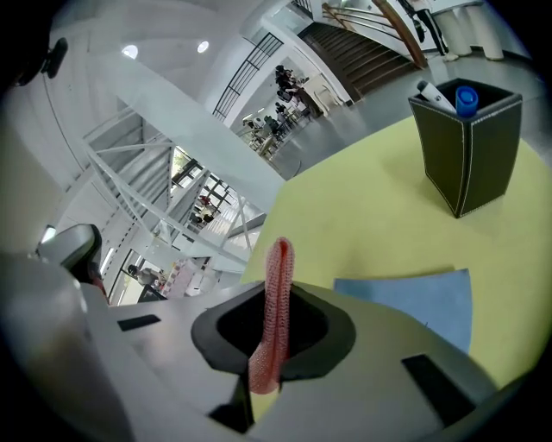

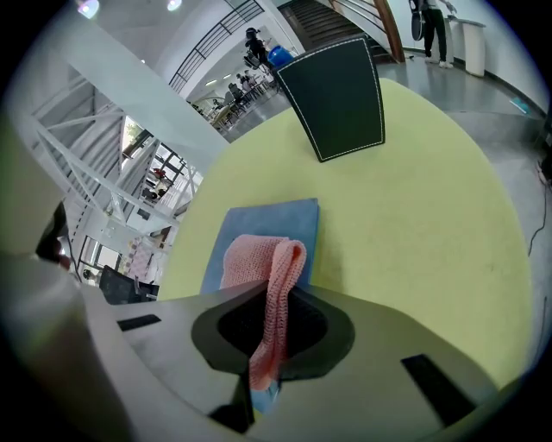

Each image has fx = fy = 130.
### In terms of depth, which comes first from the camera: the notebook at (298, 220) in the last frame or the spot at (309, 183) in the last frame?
notebook at (298, 220) in the last frame

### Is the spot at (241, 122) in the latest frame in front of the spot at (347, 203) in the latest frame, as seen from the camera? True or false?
False

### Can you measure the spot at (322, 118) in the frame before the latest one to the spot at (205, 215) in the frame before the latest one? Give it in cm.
544

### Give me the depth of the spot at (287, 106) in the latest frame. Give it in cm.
155

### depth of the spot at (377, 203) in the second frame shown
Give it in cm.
10

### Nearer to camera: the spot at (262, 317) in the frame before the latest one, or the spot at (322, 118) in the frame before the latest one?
spot at (262, 317) in the frame before the latest one

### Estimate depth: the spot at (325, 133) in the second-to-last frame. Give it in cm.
165

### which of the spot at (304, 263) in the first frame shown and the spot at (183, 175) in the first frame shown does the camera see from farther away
spot at (183, 175) in the first frame shown

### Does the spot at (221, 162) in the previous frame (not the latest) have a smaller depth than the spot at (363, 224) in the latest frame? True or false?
False

